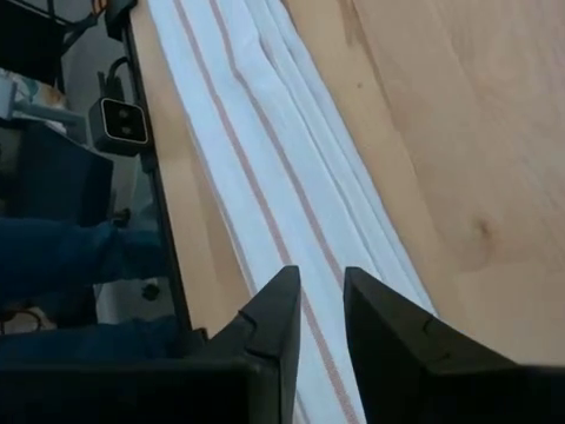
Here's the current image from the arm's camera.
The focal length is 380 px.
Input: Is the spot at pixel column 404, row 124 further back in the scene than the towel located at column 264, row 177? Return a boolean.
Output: False
